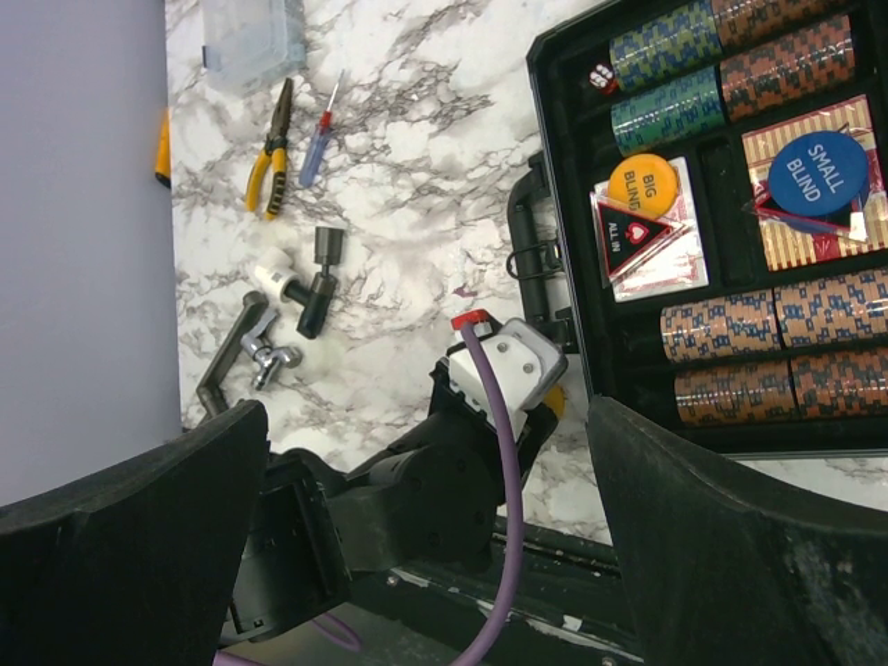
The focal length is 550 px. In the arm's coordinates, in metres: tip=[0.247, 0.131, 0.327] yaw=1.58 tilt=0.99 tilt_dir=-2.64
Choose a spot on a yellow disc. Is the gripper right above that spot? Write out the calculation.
Yellow disc: at (643, 183)
Where the gripper would land: (673, 349)
Gap right in the picture ≈ -0.023 m
Gap up in the picture ≈ 0.116 m
Picture right, in the arm's axes = (cos(yaw), sin(yaw)) = (cos(1.58), sin(1.58)) = (-0.009, 1.000)
Picture up, in the arm's axes = (-sin(yaw), cos(yaw)) = (-1.000, -0.009)
Move = gap right · picture right + gap up · picture up = -0.023 · (-0.009, 1.000) + 0.116 · (-1.000, -0.009) = (-0.116, -0.024) m
Target = tip + move = (0.247, 0.131) + (-0.116, -0.024) = (0.131, 0.107) m
Distance to move = √((-0.116)² + (-0.024)²) = 0.118 m
Lined up (within 0.02 m)? 0.118 ≥ 0.02, so no
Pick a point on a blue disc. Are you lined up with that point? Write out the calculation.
Blue disc: at (819, 174)
Where the gripper would land: (673, 349)
Gap right in the picture ≈ 0.082 m
Gap up in the picture ≈ 0.104 m
Picture right, in the arm's axes = (cos(yaw), sin(yaw)) = (cos(1.58), sin(1.58)) = (-0.009, 1.000)
Picture up, in the arm's axes = (-sin(yaw), cos(yaw)) = (-1.000, -0.009)
Move = gap right · picture right + gap up · picture up = 0.082 · (-0.009, 1.000) + 0.104 · (-1.000, -0.009) = (-0.105, 0.081) m
Target = tip + move = (0.247, 0.131) + (-0.105, 0.081) = (0.142, 0.212) m
Distance to move = √((-0.105)² + 0.081²) = 0.133 m
Lined up (within 0.02 m)? 0.133 ≥ 0.02, so no
